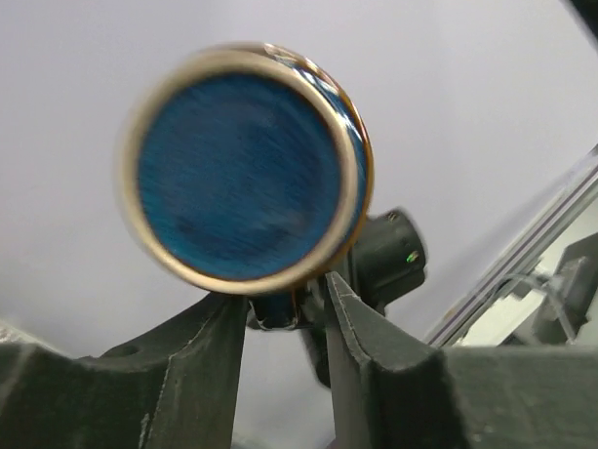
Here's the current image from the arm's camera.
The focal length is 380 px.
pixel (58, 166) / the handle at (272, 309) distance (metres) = 0.60
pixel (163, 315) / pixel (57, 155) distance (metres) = 0.31
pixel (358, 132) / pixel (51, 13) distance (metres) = 0.62
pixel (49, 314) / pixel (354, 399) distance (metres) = 0.75
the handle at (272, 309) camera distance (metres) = 0.13
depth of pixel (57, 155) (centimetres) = 59
